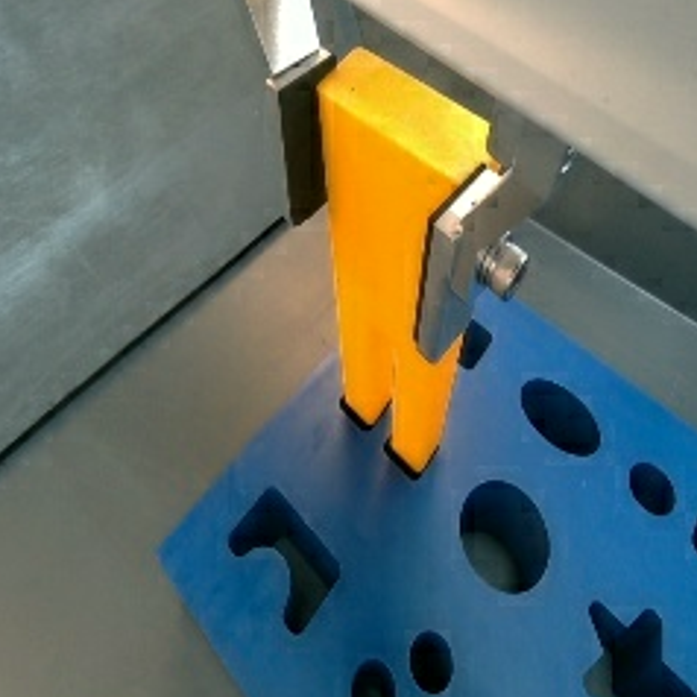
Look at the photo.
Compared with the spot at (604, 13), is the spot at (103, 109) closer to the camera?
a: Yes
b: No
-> b
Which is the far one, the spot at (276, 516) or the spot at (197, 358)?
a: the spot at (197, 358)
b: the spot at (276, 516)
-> a
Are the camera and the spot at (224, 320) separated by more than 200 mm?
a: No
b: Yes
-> b
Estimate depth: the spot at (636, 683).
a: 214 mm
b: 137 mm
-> a
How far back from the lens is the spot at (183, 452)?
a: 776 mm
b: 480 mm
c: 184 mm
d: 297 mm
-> d
